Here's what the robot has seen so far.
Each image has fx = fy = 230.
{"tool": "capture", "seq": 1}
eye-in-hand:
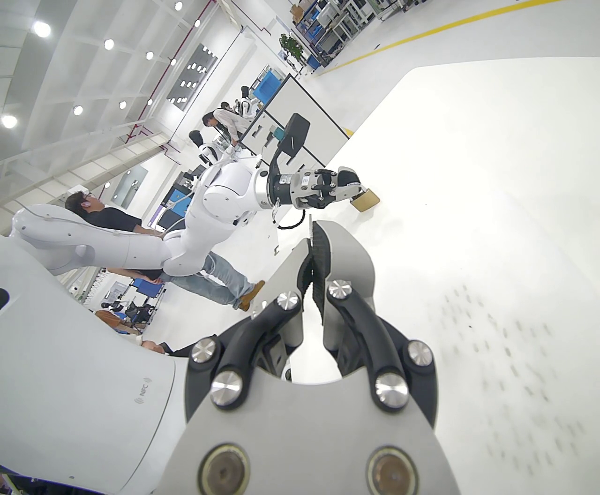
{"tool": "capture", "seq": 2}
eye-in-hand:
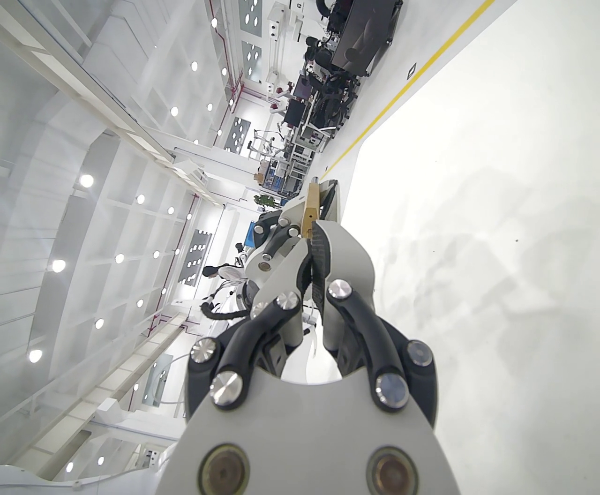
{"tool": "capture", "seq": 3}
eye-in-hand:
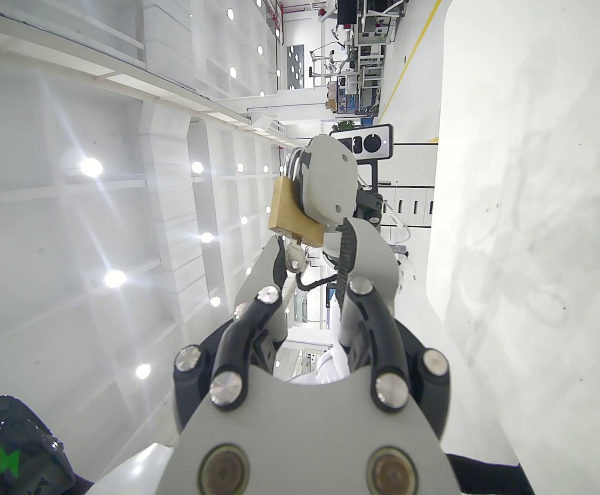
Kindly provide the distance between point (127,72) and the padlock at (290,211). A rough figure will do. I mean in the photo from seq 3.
About 12 ft.
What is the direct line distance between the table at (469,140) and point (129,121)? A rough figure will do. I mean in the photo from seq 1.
About 23 ft.
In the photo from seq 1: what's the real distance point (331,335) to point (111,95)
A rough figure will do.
About 20 ft.
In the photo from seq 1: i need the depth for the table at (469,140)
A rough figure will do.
About 1 ft.
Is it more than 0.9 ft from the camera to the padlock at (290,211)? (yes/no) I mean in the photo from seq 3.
No.
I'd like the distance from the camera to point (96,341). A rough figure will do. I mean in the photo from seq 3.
About 9 ft.
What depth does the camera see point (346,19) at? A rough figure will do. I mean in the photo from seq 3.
About 11 ft.
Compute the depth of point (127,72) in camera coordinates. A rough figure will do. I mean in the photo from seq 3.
About 8 ft.
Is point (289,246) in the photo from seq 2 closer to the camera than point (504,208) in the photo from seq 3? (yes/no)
Yes.
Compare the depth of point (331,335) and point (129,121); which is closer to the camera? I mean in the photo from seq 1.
Point (331,335).
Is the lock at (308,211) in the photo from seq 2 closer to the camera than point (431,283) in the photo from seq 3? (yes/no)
Yes.
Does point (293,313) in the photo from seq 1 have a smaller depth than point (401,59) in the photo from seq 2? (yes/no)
Yes.
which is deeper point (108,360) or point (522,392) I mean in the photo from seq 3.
Point (108,360).
